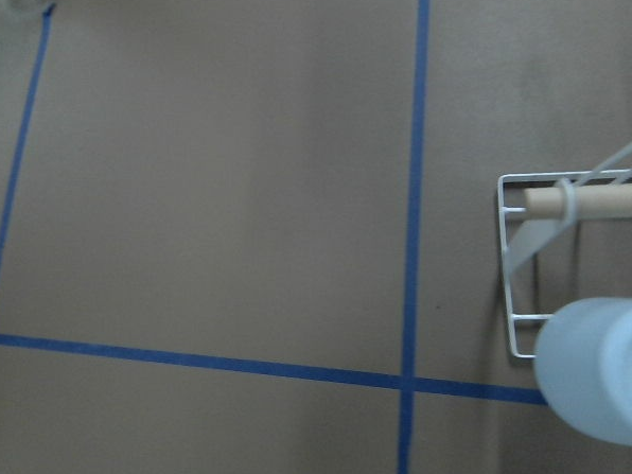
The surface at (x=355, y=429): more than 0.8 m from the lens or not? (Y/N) N
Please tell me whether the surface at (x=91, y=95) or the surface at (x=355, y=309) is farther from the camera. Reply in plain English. The surface at (x=91, y=95) lies farther out.
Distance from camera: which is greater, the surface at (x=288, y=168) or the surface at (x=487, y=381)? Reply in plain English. The surface at (x=288, y=168) is the more distant one.
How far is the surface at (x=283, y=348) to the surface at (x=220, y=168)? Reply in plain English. 0.169 m or so.
